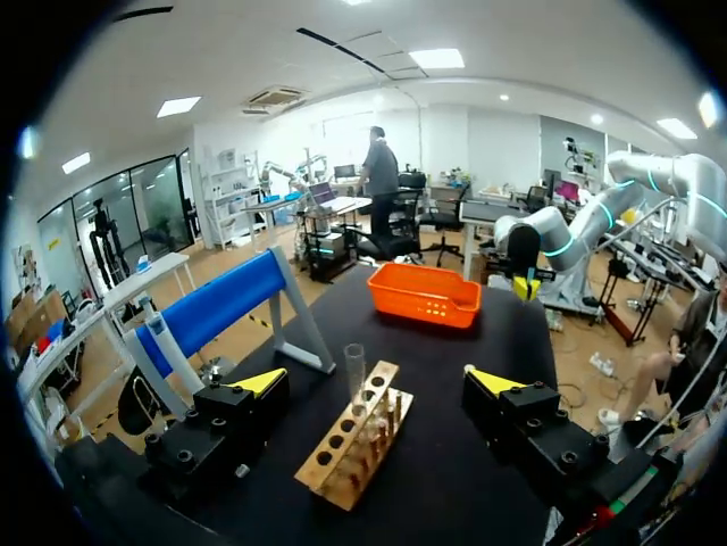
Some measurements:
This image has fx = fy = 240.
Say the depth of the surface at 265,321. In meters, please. About 1.908 meters.
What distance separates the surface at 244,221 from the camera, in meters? That's 4.144 meters.
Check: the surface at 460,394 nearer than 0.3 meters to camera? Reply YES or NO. NO
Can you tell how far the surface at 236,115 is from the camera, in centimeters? 322.4 centimeters, roughly.
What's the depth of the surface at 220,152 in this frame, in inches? Maybe 131.8 inches.
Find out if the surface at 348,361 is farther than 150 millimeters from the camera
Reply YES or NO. YES
